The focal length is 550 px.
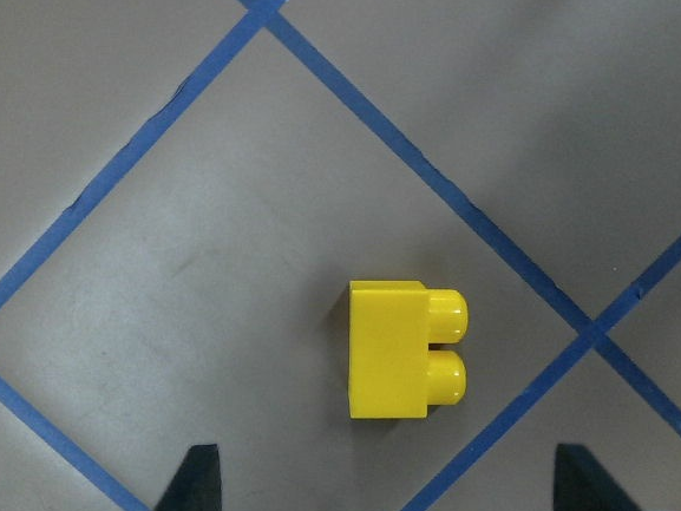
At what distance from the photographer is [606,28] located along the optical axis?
0.276 meters

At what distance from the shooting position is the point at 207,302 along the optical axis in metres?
0.288

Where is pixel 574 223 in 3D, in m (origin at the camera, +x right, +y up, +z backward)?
(0.123, 0.017, -0.285)

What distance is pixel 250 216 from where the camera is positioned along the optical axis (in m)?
0.283

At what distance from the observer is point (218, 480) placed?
145 millimetres

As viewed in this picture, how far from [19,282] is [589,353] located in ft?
0.993

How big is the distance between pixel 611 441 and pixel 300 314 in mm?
184

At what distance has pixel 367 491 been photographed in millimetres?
299

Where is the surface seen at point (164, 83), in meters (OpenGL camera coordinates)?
(-0.088, 0.087, -0.277)

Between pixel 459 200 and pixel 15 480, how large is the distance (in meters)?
0.280

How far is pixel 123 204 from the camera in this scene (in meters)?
0.282

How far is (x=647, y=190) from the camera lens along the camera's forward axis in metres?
0.284

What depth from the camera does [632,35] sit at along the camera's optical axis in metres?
0.276

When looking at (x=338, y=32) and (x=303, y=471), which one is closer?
(x=338, y=32)

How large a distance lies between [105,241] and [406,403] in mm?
173

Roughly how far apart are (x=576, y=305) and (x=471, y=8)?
0.163 m

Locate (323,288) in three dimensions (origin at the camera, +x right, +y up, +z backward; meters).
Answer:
(-0.009, -0.017, -0.288)

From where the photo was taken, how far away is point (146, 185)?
0.924ft

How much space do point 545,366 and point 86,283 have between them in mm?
246
